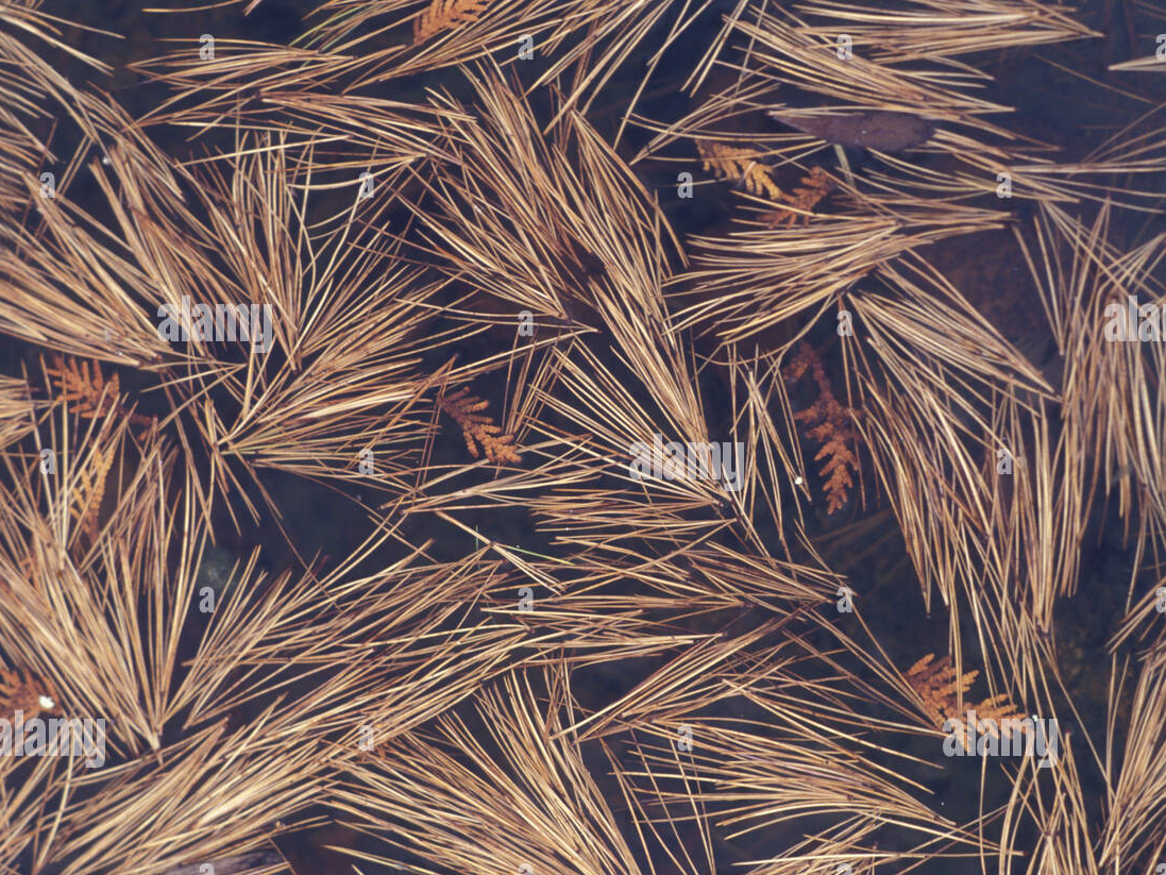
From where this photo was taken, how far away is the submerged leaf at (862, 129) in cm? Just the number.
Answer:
25.1
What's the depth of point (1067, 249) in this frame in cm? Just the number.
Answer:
25.2
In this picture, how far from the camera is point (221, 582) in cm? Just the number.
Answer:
25.9
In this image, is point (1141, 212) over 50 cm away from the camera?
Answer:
No.
